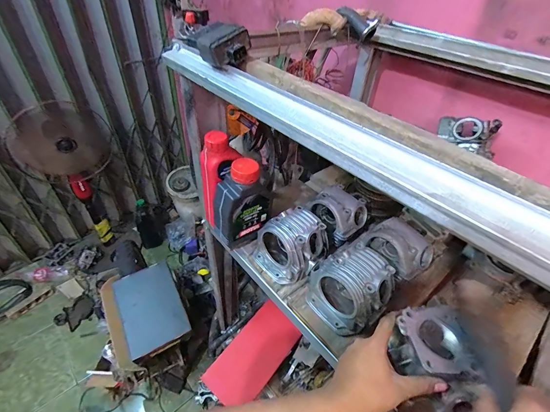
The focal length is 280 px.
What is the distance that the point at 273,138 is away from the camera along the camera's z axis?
2.171 ft

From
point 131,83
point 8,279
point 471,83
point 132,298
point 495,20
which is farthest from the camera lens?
point 8,279

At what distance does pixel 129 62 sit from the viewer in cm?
147.4

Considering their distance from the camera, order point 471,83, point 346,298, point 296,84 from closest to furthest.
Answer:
point 296,84, point 346,298, point 471,83

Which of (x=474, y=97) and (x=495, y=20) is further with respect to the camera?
(x=474, y=97)

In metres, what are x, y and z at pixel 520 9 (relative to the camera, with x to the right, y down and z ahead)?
(0.501, -0.402, 0.579)

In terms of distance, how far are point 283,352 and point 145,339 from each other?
2.222 ft

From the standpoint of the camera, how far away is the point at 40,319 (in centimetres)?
150.7

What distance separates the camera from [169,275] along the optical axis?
132.8 centimetres

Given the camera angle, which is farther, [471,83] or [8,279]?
[8,279]

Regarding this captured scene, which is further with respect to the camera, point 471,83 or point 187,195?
point 187,195

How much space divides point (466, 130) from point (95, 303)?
6.061ft

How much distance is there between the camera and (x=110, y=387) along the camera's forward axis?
4.099 ft

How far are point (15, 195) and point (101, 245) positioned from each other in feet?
1.75

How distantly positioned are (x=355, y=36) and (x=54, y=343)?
1.88 meters

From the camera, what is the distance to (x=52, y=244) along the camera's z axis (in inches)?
75.74

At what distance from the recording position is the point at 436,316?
442mm

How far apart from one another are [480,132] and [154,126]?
67.26 inches

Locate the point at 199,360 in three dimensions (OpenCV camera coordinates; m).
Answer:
(-0.365, 0.747, 1.373)

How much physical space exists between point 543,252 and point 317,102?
0.23 m

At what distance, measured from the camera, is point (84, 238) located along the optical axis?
6.049 feet

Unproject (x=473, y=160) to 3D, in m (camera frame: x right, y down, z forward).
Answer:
(0.157, -0.036, 0.225)

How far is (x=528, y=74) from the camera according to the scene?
52.6cm
